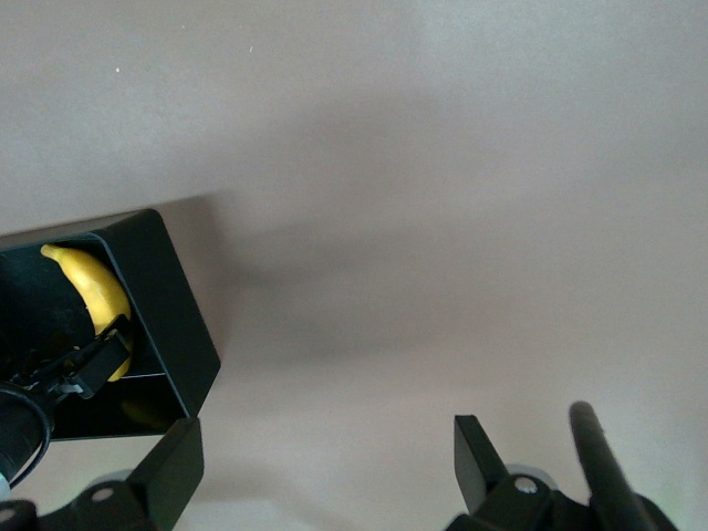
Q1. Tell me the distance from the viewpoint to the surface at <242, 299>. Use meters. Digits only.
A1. 0.502

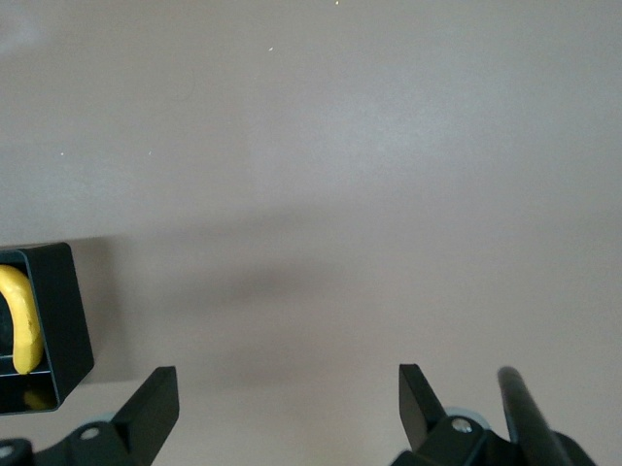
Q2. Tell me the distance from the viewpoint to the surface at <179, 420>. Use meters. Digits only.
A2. 0.644

